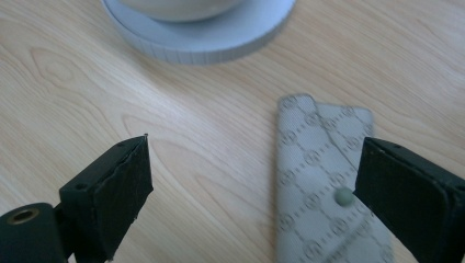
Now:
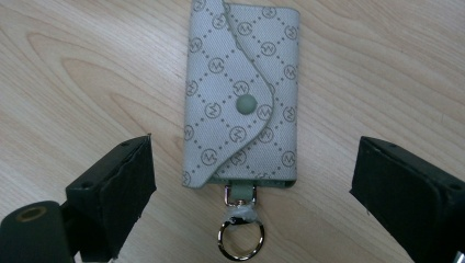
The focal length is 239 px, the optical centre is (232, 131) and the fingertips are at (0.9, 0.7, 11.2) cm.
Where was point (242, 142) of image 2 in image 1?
[344, 235]
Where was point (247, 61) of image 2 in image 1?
[341, 156]
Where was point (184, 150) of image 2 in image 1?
[283, 241]
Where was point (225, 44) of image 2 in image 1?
[319, 139]
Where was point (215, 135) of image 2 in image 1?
[317, 227]
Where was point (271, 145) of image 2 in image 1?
[370, 239]
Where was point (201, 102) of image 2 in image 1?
[299, 192]
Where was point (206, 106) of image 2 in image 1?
[305, 197]
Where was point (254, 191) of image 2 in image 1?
out of view
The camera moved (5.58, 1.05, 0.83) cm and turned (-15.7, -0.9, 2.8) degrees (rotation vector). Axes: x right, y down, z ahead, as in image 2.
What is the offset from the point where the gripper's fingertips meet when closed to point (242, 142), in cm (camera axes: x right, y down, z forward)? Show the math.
Match in image 1: (344, 235)
Lens distortion: small
Corrected for the turn = (344, 235) rotated by (15.7, 0.9, -2.8) degrees = (343, 159)
Shift in x = 343 - 242 = 101 px
Pixels from centre = 343 - 232 = 111 px
Depth = (focal length * move right - pixels from centre * move ahead) / shift = (239 * 5.58 - 111 * 0.83) / 101 = (1333.62 - 92.13) / 101 = 1241.49 / 101 = 12.3 cm
Right of the camera = (x - centre x) * depth / focal length = (242 - 232) * 12.3 / 239 = 0.5 cm
Down from the camera = (y - centre y) * depth / focal length = (142 - 131) * 12.3 / 239 = 0.6 cm
Offset = (right, down, depth) - fingertips = (0.5, 0.6, 12.3) - (0.9, 0.7, 11.2) = (-0.4, -0.1, 1.1) cm
Between the fingers? maybe
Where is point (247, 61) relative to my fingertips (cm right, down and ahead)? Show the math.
Match in image 1: (341, 156)
Lens distortion: small
Corrected for the turn = (341, 156) rotated by (15.7, 0.9, -2.8) degrees = (346, 84)
Shift in x = 346 - 247 = 99 px
Pixels from centre = 346 - 232 = 114 px
Depth = (focal length * move right - pixels from centre * move ahead) / shift = (239 * 5.58 - 114 * 0.83) / 99 = (1333.62 - 94.62) / 99 = 1239 / 99 = 12.5 cm
Right of the camera = (x - centre x) * depth / focal length = (247 - 232) * 12.5 / 239 = 0.8 cm
Down from the camera = (y - centre y) * depth / focal length = (61 - 131) * 12.5 / 239 = -3.7 cm
Offset = (right, down, depth) - fingertips = (0.8, -3.7, 12.5) - (0.9, 0.7, 11.2) = (-0.1, -4.4, 1.3) cm
Between the fingers? no
